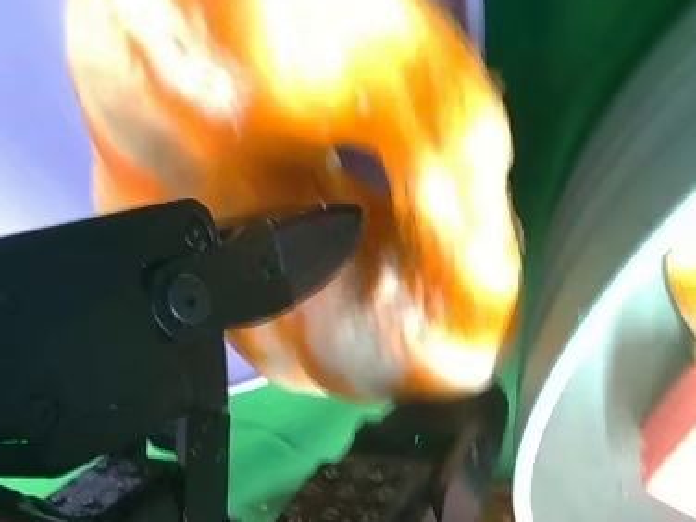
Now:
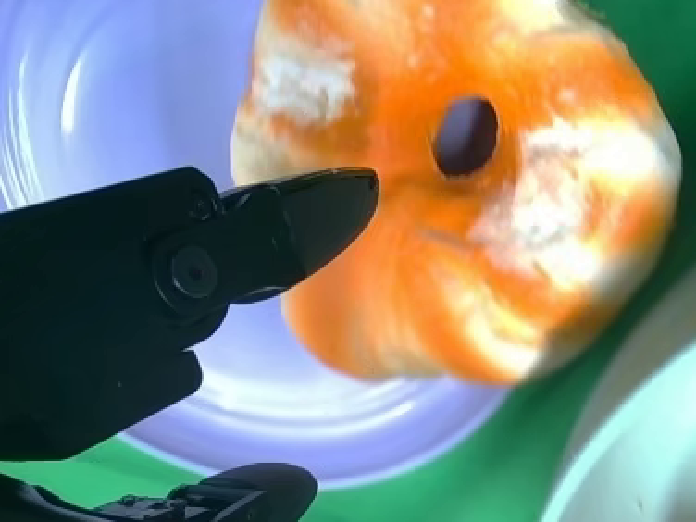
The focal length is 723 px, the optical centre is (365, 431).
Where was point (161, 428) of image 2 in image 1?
hidden
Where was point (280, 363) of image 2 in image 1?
hidden
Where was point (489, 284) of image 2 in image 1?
moved
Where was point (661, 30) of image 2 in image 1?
out of view
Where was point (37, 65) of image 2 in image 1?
out of view
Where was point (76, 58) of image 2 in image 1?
out of view
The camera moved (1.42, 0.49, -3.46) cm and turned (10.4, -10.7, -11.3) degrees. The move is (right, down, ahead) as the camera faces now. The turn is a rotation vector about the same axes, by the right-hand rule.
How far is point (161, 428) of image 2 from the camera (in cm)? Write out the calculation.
In image 1: hidden, so can't triangulate
Depth by eye ≈ 27.2 cm
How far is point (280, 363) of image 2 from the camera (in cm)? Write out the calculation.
In image 1: hidden, so can't triangulate
Depth by eye ≈ 25.3 cm
